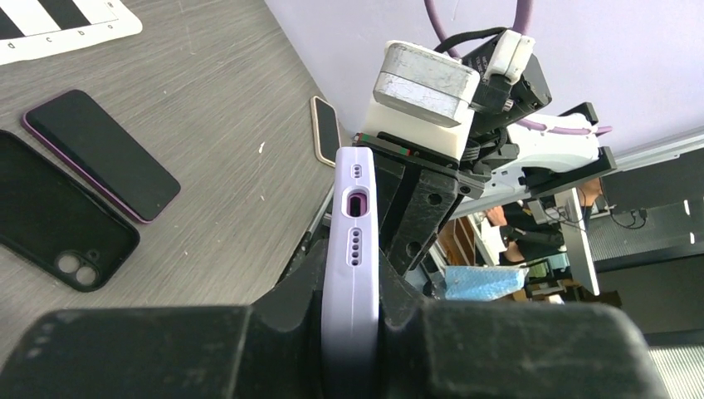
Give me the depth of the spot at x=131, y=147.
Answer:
39.5 centimetres
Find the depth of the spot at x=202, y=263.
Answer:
43.6 centimetres
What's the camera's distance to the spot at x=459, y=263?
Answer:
121.3 centimetres
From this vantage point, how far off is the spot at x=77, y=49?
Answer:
38.7 centimetres
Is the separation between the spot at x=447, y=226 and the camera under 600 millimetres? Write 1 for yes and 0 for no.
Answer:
0
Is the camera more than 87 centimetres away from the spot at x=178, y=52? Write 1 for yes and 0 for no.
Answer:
0
